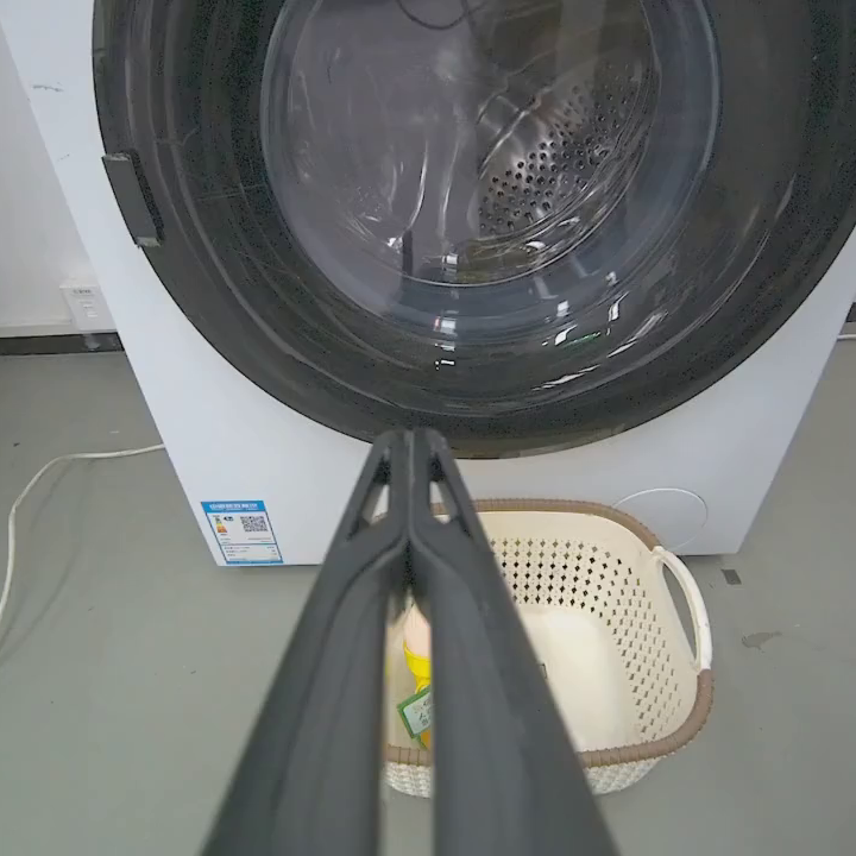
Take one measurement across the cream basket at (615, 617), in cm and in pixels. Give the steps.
True size ≈ 23.3 cm
Edges: (567, 501), (672, 753)
Size in pixels = √((672 - 567)² + (753 - 501)²) = 273 px
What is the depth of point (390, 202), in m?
0.455
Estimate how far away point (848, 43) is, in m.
0.315
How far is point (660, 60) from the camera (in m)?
0.384
